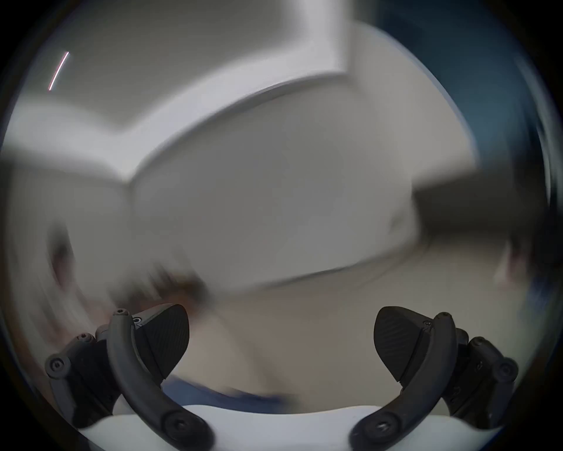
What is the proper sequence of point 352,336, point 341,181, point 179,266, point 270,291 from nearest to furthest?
point 352,336 → point 270,291 → point 341,181 → point 179,266

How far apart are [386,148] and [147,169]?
2.825 metres

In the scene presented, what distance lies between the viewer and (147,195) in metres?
1.648

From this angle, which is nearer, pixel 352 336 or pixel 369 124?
pixel 352 336

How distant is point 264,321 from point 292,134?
152.4cm

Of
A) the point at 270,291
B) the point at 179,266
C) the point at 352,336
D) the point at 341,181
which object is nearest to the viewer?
the point at 352,336

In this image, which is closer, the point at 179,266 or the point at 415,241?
the point at 415,241

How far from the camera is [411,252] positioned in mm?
1283

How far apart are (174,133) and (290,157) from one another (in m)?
1.354

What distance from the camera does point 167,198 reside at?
5.258 ft

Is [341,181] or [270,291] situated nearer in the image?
[270,291]

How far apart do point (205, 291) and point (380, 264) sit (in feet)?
5.631

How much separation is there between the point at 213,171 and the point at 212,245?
746 millimetres

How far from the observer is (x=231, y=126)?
150.5cm

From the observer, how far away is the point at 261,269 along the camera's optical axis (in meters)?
1.496

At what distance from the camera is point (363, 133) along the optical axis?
53.04 inches

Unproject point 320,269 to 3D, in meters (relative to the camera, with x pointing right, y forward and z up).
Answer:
(0.344, 1.438, -0.385)

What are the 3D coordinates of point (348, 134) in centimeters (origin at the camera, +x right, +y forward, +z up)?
(64.2, 136.7, 88.1)

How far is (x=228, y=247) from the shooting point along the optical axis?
1.525 m

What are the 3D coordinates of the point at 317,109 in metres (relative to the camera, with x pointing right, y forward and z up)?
(0.358, 1.395, 1.181)

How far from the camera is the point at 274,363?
0.454 metres

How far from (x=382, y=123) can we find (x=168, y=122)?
238.6 cm

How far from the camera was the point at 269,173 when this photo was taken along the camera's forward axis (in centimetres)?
146.8
